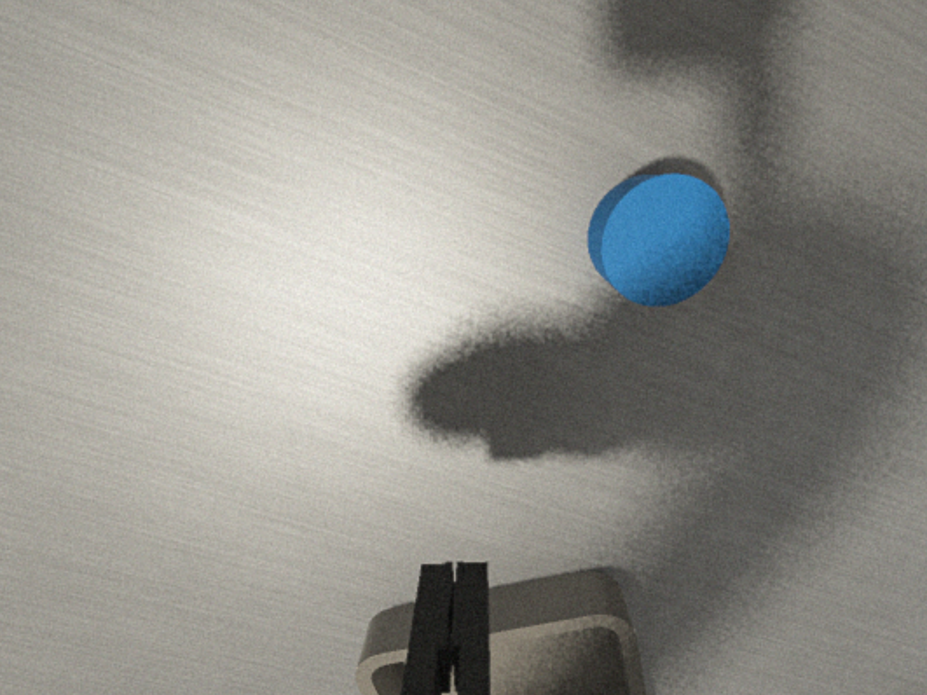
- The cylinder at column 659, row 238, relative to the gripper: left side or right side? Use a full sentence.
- With respect to the fingers, the cylinder at column 659, row 238 is located on the right.
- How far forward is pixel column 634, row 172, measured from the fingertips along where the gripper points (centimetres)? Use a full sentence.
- In the gripper's forward direction, the gap from the tips to pixel column 634, row 172 measures 5 centimetres.
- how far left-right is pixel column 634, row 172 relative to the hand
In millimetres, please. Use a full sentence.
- The off-center distance of pixel column 634, row 172 from the gripper centerline is 51 millimetres right.
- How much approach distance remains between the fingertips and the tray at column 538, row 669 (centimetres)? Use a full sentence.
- Depth-wise, along the approach, the tray at column 538, row 669 lies in front of the fingers by 5 centimetres.
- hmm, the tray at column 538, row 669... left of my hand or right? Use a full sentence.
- For alignment with the tray at column 538, row 669, the direction of travel is right.
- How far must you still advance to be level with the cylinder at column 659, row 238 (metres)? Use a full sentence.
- Along where the gripper points, the separation between its tips and the cylinder at column 659, row 238 is 0.03 metres.
